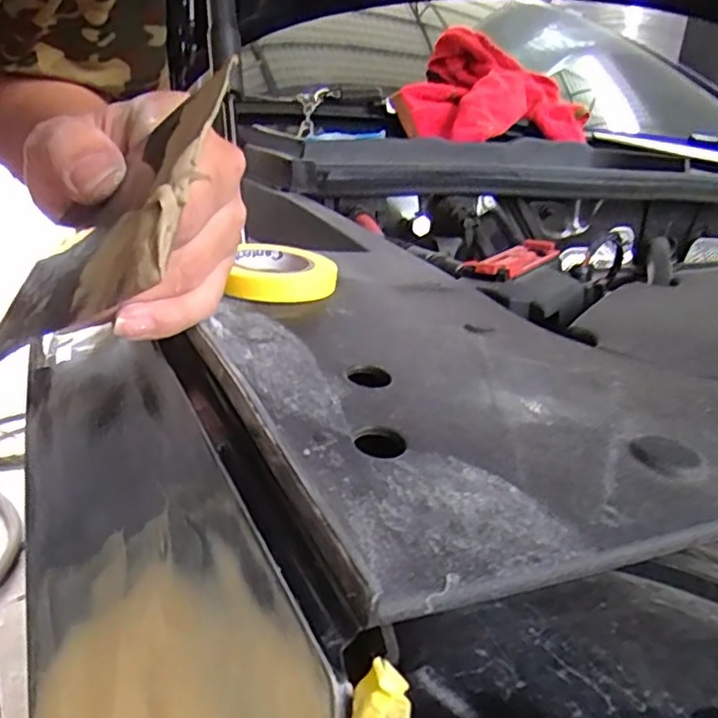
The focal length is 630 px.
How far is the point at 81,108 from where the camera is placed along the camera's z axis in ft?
1.187

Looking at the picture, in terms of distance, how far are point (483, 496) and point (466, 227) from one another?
48.9cm

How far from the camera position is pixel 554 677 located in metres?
0.135

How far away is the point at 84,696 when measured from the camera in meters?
0.198

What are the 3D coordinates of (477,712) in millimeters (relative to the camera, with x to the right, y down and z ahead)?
(23, 70, 124)

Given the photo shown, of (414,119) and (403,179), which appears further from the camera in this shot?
(414,119)

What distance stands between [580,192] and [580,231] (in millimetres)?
55

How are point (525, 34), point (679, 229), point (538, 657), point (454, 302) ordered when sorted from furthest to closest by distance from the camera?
point (525, 34) → point (679, 229) → point (454, 302) → point (538, 657)

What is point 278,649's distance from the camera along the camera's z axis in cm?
14.8

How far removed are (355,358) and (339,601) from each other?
115 millimetres

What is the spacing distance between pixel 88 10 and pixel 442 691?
362 millimetres

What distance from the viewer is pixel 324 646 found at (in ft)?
0.455

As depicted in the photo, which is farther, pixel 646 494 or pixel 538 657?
pixel 646 494

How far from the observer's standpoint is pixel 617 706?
0.426ft

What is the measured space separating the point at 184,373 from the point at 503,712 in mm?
155

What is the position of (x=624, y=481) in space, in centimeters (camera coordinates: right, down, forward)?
(8.0, 3.7, 18.8)

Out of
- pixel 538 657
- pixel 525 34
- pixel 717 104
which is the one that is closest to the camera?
pixel 538 657

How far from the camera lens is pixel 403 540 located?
0.518ft

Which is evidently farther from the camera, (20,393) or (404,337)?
(20,393)

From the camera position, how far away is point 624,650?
146mm

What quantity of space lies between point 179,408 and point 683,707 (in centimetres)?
16.9

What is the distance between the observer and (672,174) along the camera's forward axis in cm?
76.1

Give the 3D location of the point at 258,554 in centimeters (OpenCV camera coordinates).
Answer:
(-2.6, 5.1, 16.2)
